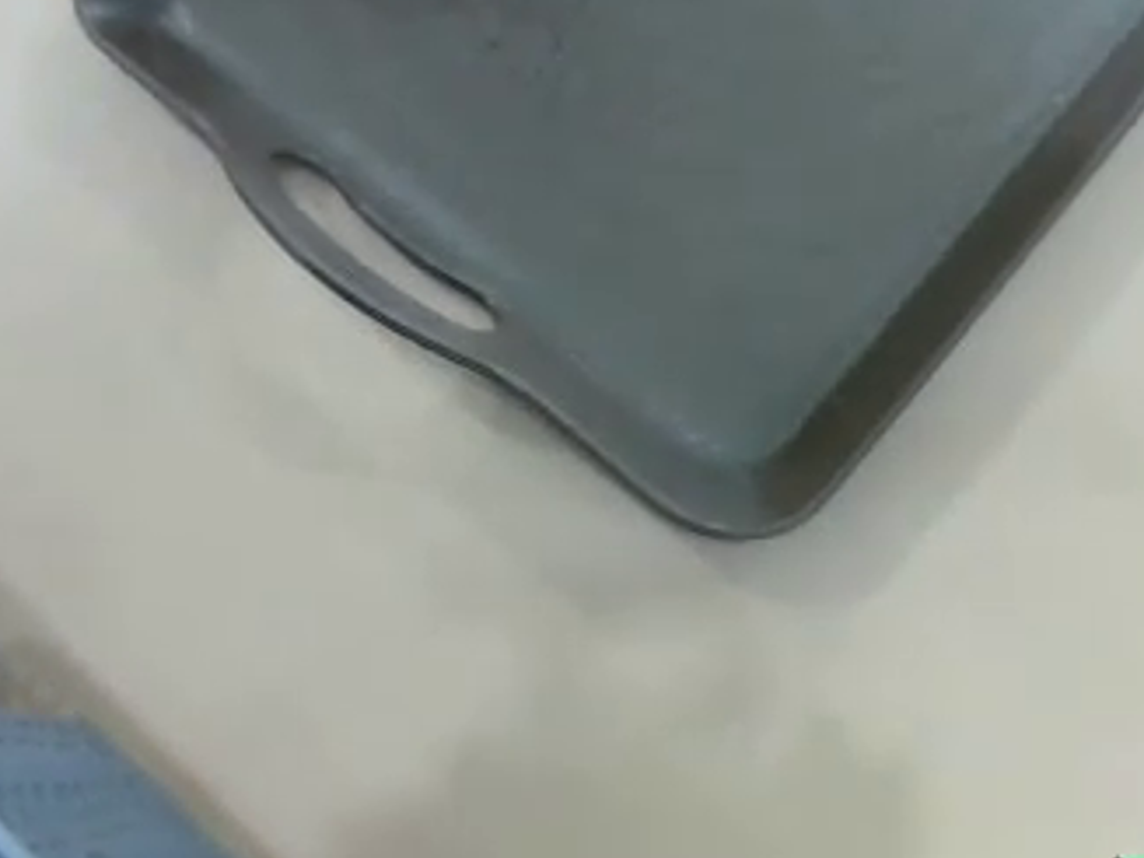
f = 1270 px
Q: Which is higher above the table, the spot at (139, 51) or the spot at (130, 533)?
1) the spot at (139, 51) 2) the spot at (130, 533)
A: 1)
